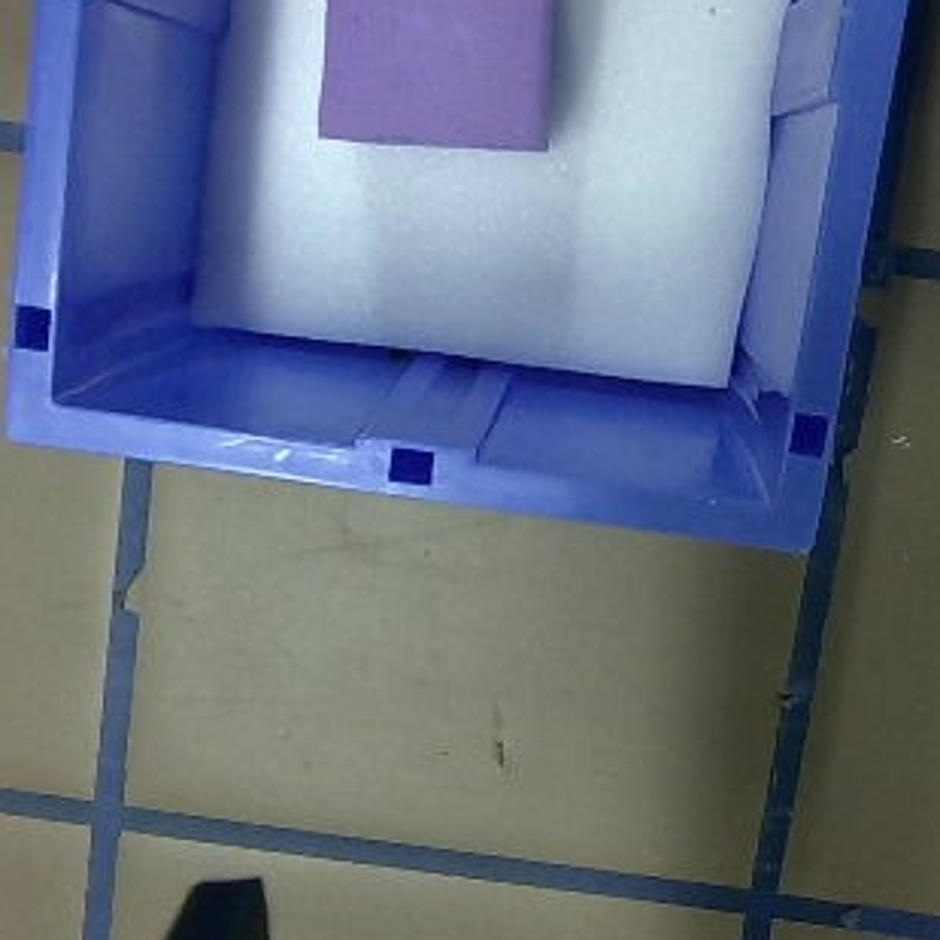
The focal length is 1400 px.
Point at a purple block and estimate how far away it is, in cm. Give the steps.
Location: (441, 28)
Edge pixels: (325, 28), (555, 36)
Span in the image = √((555 - 325)² + (36 - 28)²) = 230 px
True span ≈ 6.0 cm
Distance from the camera = focal length · true span / span in the image = 1400 · 6.0 / 230 = 36.5 cm
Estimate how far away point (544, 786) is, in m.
0.50
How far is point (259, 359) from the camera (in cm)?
42.3
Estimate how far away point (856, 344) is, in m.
0.47
